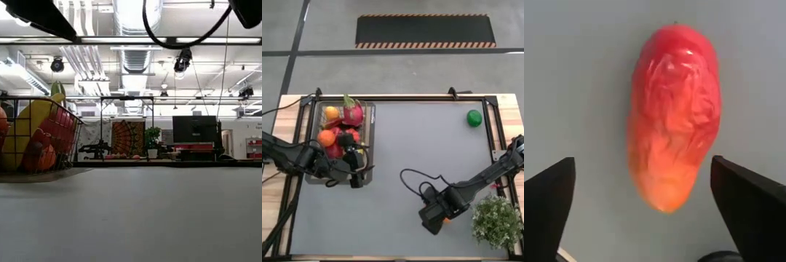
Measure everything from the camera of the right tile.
Operator: Tell me the sideways offset of the glossy red-orange mango at 674,146 relative to the end effector. Tell me briefly.
Robot: Just about 19 mm to the right.
